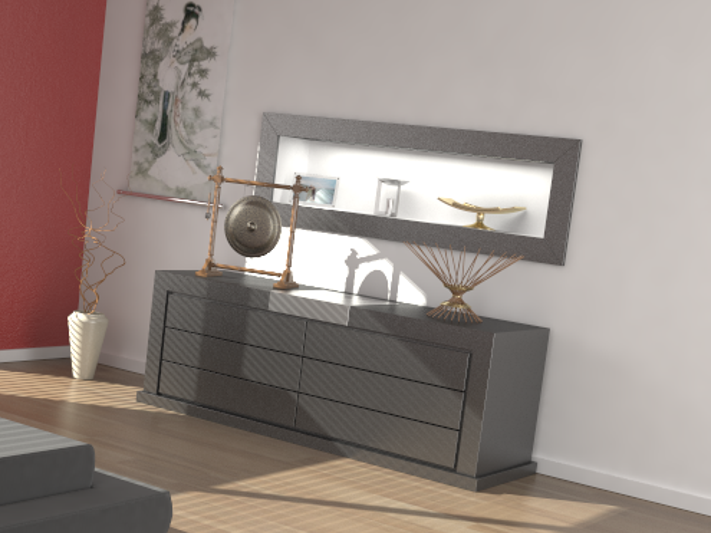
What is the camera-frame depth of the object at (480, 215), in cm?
552.6
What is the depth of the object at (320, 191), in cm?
600.7
